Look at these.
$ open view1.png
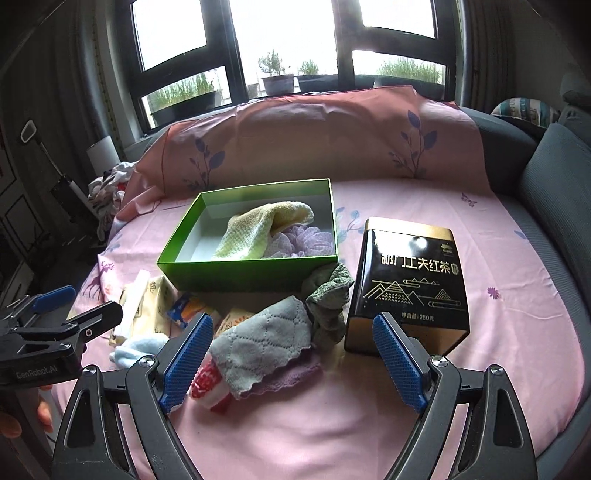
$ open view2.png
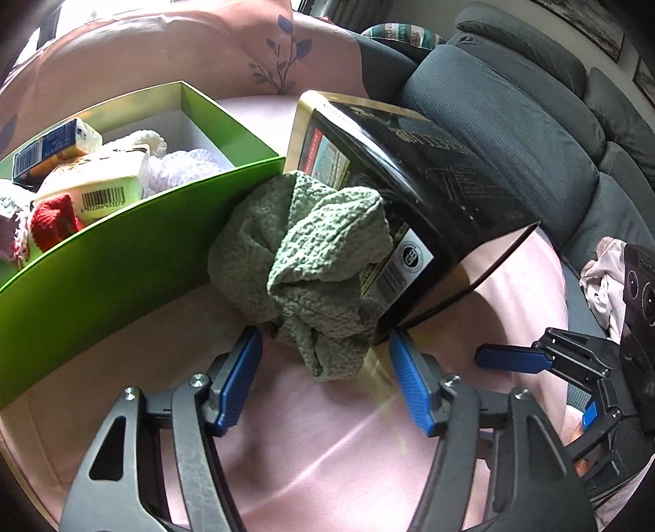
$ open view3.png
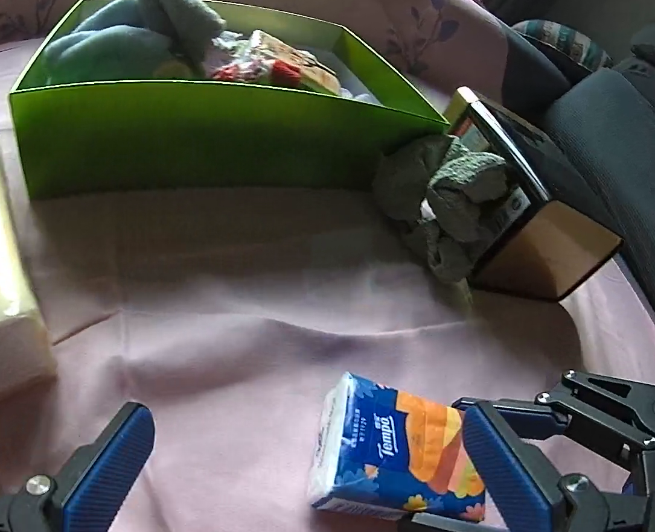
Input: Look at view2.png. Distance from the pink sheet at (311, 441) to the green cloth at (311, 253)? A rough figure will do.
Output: 89 mm
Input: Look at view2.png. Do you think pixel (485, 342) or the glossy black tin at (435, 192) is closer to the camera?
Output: the glossy black tin at (435, 192)
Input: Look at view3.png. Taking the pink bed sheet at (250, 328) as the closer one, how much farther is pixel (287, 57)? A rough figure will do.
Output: 63 mm
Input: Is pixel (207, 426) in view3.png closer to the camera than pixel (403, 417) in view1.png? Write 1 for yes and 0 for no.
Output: 1
